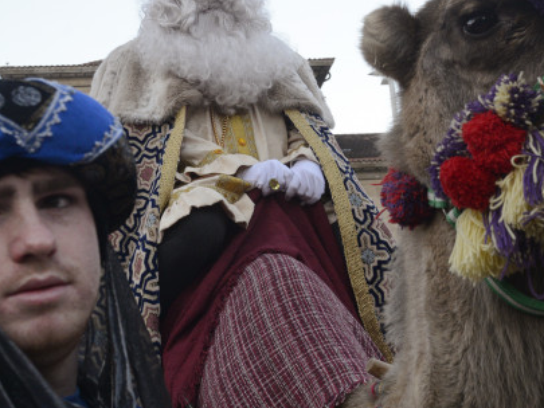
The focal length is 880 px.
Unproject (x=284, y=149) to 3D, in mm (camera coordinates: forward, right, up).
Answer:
(4204, 56, 261)

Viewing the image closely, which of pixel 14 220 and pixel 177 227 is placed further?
pixel 177 227

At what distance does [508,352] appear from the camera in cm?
232

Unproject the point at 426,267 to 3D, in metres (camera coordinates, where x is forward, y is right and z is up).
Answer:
(2.54, 0.44, -0.18)

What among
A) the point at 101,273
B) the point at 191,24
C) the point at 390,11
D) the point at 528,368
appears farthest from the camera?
the point at 191,24

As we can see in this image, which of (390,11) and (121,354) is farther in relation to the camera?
(390,11)

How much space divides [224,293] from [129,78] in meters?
1.39

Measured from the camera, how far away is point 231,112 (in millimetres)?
4214

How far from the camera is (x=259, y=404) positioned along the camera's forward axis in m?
2.92

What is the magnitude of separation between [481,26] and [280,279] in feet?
4.00

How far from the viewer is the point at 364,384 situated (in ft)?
9.29

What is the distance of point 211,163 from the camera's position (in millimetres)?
3806

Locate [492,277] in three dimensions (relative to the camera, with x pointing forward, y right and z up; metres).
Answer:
(2.28, 0.56, -0.19)

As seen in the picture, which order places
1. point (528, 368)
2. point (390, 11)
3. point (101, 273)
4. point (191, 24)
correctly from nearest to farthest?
point (101, 273) → point (528, 368) → point (390, 11) → point (191, 24)

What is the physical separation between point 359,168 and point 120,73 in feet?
79.3

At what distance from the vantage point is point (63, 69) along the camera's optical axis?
80.6 feet

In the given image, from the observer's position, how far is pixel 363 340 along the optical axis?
332 centimetres

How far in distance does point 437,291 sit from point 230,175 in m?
1.45

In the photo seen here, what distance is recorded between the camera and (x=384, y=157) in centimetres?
280

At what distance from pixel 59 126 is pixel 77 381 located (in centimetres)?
50

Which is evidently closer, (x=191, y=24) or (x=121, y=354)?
(x=121, y=354)

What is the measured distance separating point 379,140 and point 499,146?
2.13ft

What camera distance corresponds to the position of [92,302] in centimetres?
158
